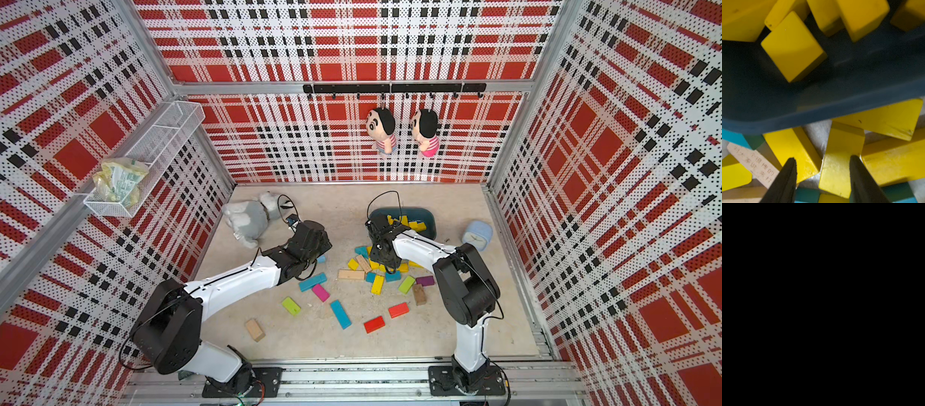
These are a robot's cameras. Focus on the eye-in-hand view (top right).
Along the gripper's forward direction, how far do the fingertips have left to the yellow block at <841, 145>? Reply in plain English.
=> Around 1.0 centimeters to go.
The gripper needs to line up with the yellow block at <841, 145>; what side-to-side move does that take? Reply in plain English.
=> Roughly 1.4 centimeters right.
